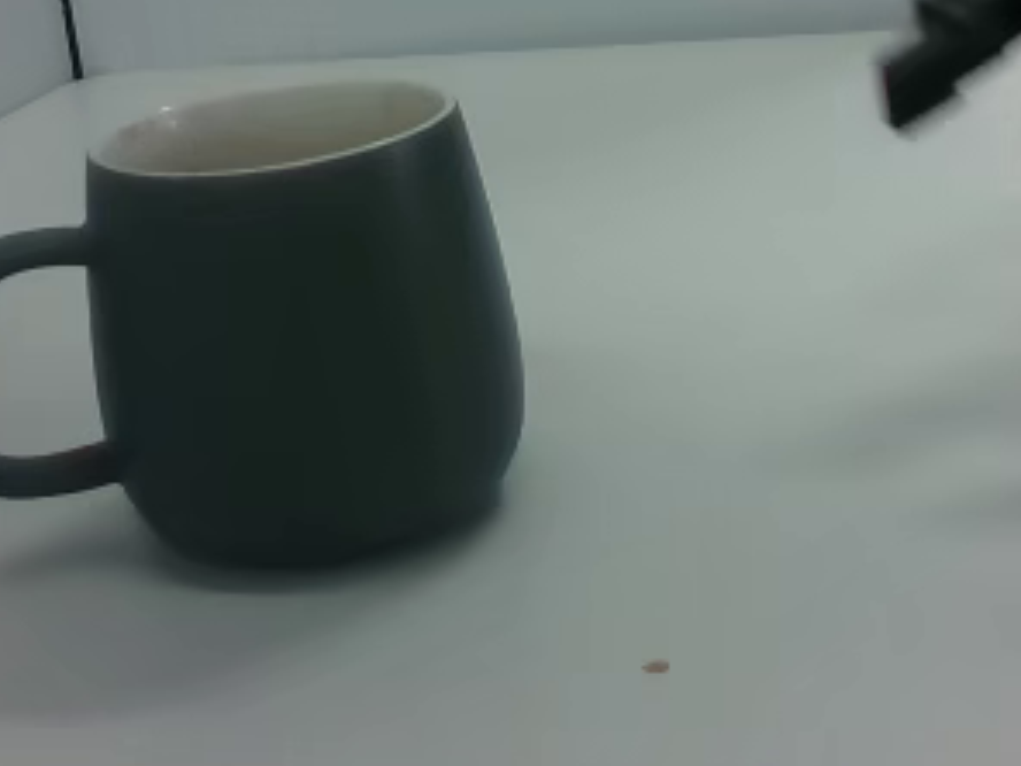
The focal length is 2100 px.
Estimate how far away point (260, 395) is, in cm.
42.2
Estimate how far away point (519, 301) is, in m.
0.588
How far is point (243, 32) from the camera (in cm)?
94.3
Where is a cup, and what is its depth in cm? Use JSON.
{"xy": [288, 250], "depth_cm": 41.5}
